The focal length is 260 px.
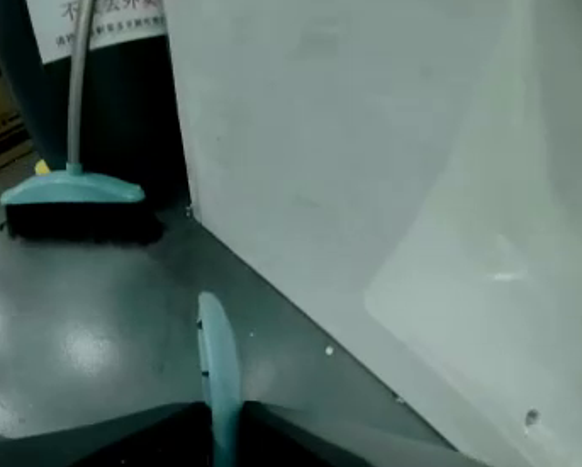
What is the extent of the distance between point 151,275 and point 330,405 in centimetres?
27.3

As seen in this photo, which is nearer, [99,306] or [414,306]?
[414,306]

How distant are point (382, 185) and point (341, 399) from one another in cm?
22.1

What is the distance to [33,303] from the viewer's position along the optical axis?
234mm

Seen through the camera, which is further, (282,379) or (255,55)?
(282,379)

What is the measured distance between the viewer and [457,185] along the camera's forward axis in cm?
14.0

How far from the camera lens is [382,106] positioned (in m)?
0.146

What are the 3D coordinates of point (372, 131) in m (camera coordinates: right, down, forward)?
(0.051, -0.062, 0.158)

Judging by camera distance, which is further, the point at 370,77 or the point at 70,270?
the point at 70,270

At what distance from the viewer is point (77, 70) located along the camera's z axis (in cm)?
21.1

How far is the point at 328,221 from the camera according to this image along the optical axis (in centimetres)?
21.6

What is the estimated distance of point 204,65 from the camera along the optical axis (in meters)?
0.209

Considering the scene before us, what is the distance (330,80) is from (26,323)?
43.2 centimetres

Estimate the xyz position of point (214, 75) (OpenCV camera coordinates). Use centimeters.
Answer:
(-6.1, -14.3, 21.0)

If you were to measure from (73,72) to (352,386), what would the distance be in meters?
0.480

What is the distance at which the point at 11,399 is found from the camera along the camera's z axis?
0.479 feet

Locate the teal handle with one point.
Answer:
(214, 345)

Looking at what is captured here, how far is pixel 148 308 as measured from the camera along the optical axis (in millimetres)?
272
